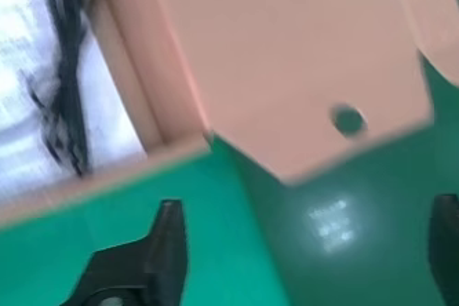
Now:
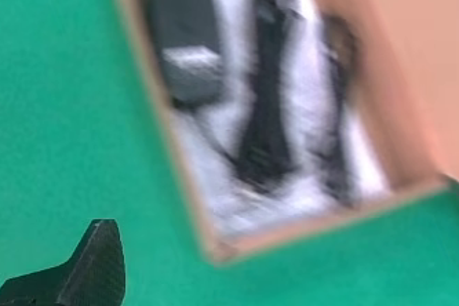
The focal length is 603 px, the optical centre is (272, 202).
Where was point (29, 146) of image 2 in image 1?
out of view
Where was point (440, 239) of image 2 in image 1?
[215, 209]
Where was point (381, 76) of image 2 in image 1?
out of view
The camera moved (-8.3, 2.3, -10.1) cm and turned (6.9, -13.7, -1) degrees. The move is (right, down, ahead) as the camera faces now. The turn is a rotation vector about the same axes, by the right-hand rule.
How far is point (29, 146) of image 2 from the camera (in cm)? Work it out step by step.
In image 1: out of view, so can't triangulate
Estimated depth ≈ 41.3 cm
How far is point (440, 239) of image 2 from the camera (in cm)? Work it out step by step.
In image 1: (215, 209)
Lens distortion: small
Without the rotation = (215, 209) rotated by (-6.9, 13.7, 1) degrees = (360, 283)
Parallax in x = 360 - 440 = -80 px
Pixels from centre = 360 - 272 = 88 px
Depth = (focal length * move right - pixels from centre * move ahead) / parallax = (603 * (-8.3) - 88 * (-10.1)) / (-80) = (-5004.9 - (-888.8)) / (-80) = -4116.1 / (-80) = 51.5 cm
